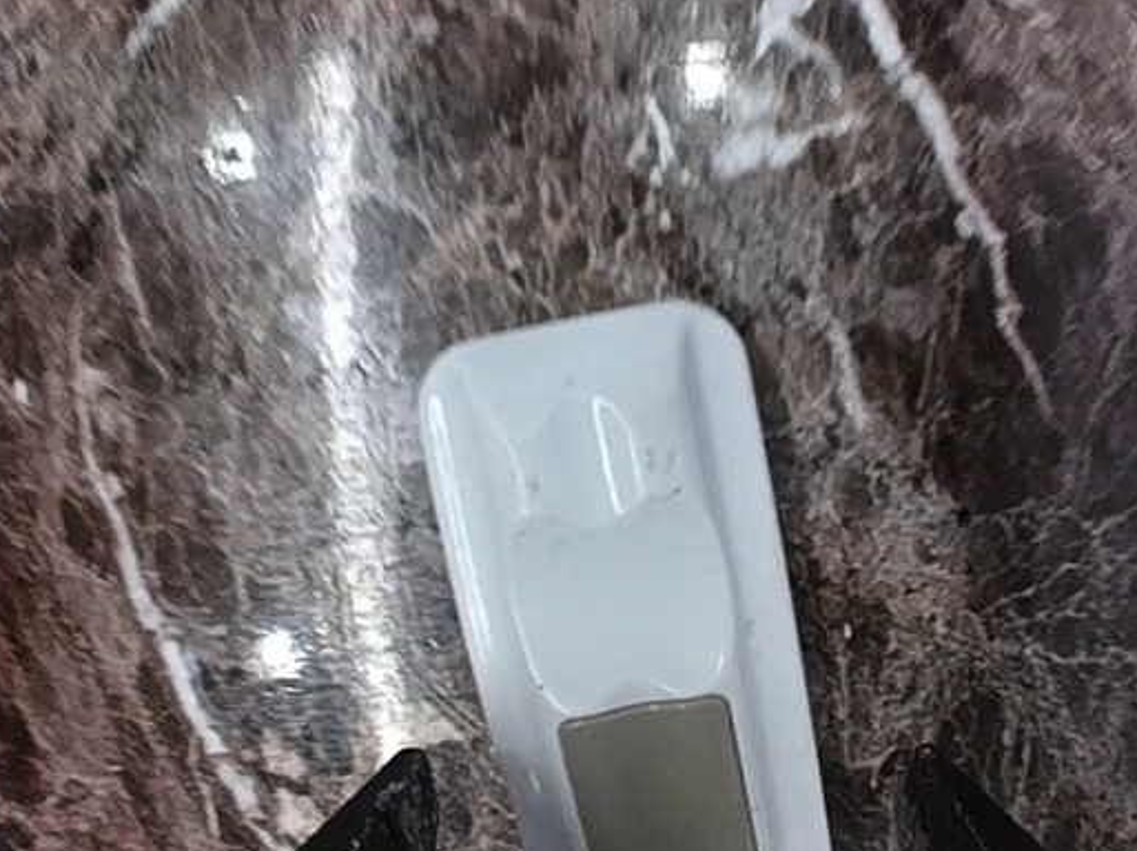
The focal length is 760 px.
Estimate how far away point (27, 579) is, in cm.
11.8
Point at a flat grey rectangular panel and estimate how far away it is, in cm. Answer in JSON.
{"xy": [663, 814], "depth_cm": 9.9}
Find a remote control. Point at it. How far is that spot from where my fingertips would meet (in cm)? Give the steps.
Where the fingertips would meet: at (667, 790), depth ≈ 9.4 cm
Remote control: at (630, 603), depth ≈ 10.1 cm
Ahead = object depth - fingertip depth = 10.1 - 9.4 = 0.7 cm
Right of the fingertips ≈ -0.5 cm
Down from the fingertips ≈ -2.5 cm
Total distance = √(ahead² + right² + down²) = √(0.7² + (-0.5)² + (-2.5)²) = 2.6 cm
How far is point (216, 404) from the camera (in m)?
0.12
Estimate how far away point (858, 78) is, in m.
0.12
